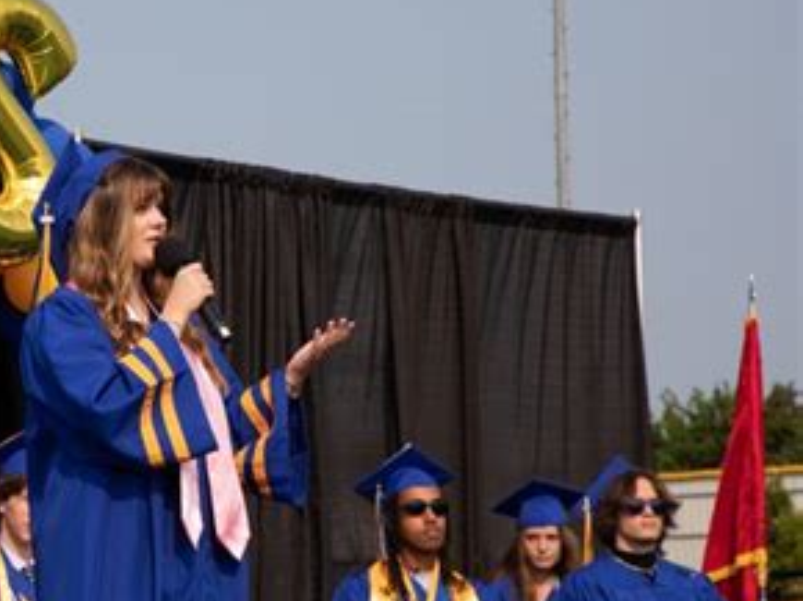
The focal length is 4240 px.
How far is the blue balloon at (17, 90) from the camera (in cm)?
1428.3
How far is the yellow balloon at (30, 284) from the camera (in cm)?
1432.0
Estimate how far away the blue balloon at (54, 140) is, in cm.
1441.7
